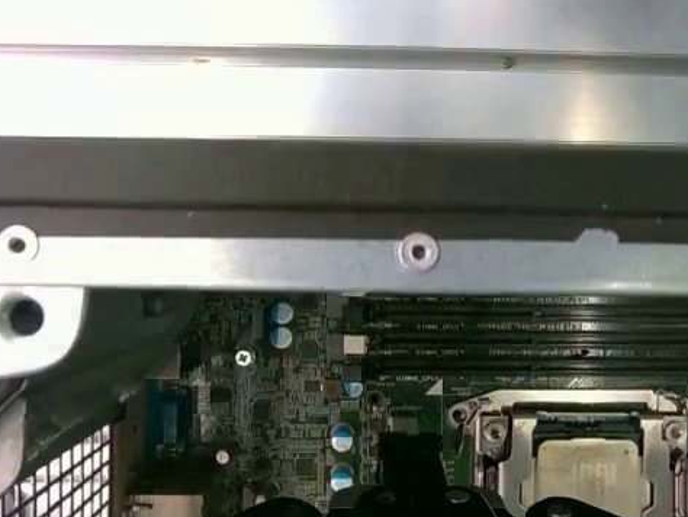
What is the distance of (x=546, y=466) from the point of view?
0.697ft

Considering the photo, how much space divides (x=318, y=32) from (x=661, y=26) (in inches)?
6.03

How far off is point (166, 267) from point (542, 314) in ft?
0.581

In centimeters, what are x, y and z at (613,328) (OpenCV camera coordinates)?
(10.4, 2.7, 21.8)

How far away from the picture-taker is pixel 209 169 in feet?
0.235

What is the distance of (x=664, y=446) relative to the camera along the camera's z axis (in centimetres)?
21.3

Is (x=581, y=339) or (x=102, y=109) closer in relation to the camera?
(x=581, y=339)

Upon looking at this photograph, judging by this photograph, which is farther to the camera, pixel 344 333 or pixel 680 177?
pixel 344 333

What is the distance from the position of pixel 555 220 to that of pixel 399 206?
0.020m

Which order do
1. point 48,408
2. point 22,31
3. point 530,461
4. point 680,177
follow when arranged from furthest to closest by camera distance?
point 22,31, point 530,461, point 48,408, point 680,177

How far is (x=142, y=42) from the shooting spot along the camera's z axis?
245mm

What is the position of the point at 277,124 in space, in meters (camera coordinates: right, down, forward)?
(-0.028, -0.057, 0.246)

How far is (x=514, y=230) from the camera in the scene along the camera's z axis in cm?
7.2

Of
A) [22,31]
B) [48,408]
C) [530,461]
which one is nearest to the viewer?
[48,408]

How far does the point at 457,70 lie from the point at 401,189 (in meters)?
0.196

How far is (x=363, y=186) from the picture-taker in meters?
0.071

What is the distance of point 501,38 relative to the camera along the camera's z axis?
0.247 m

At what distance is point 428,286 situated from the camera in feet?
0.238

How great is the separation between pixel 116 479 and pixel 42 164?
14.7 cm

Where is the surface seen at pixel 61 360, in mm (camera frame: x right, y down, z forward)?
(-36, 13, 76)

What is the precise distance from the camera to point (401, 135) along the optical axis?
246 millimetres

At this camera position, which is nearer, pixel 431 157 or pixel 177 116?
pixel 431 157

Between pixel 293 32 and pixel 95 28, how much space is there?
84 mm
